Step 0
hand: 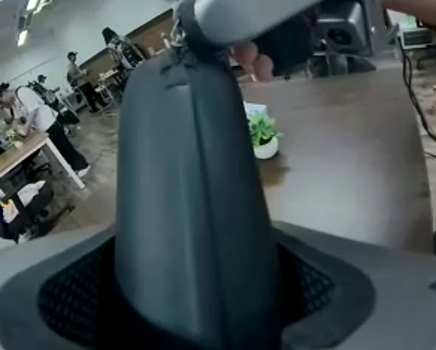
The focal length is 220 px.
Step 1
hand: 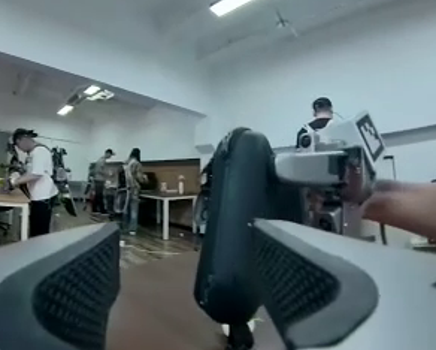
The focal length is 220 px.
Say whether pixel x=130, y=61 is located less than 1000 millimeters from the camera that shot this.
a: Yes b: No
b: No
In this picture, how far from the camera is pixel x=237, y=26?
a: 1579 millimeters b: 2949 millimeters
b: 2949 millimeters
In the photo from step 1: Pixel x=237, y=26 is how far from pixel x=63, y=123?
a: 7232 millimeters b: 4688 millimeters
b: 4688 millimeters
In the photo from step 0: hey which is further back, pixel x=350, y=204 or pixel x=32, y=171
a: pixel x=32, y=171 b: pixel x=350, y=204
a: pixel x=32, y=171
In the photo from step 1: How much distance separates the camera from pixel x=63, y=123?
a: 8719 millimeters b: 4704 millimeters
b: 4704 millimeters
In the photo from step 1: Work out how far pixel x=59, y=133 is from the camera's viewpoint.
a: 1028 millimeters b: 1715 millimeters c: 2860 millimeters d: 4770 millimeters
d: 4770 millimeters
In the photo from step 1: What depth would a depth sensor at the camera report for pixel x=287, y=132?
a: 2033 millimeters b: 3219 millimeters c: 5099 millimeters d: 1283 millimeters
b: 3219 millimeters
